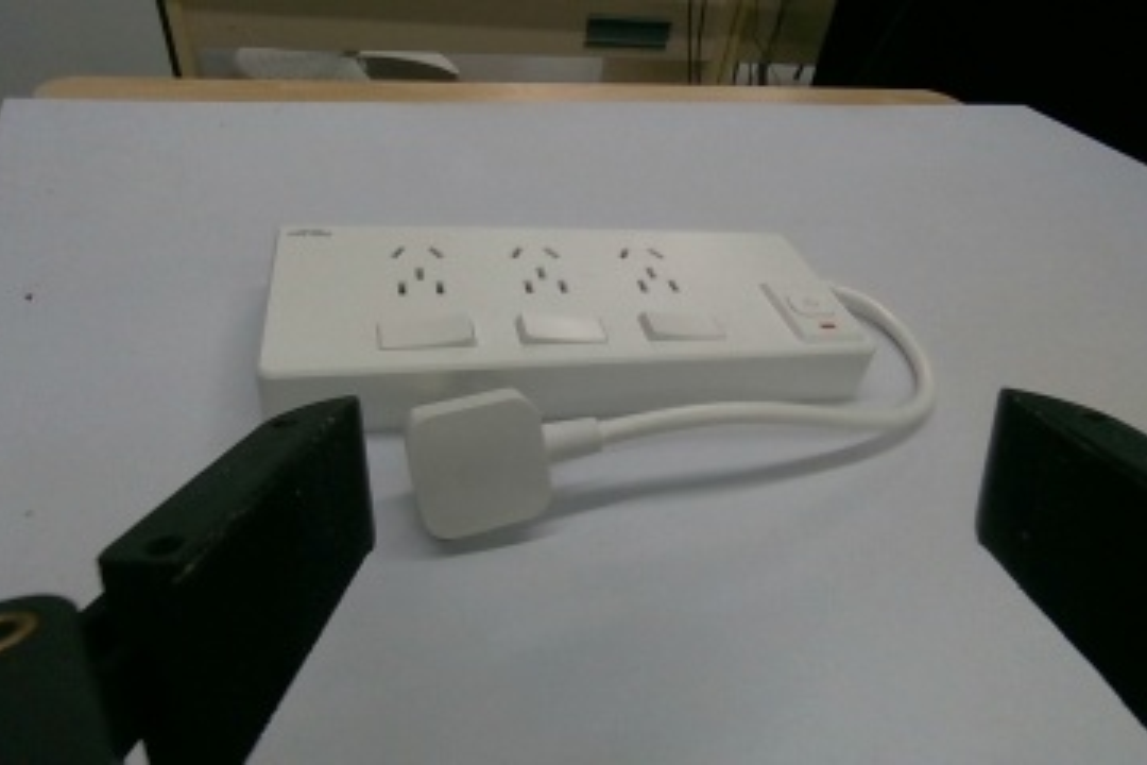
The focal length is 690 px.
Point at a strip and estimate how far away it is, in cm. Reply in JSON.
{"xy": [565, 310], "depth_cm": 24.3}
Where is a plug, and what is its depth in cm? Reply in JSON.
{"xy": [476, 463], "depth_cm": 18.3}
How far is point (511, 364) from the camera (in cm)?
21.8
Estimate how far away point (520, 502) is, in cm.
19.0
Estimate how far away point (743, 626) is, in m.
0.188
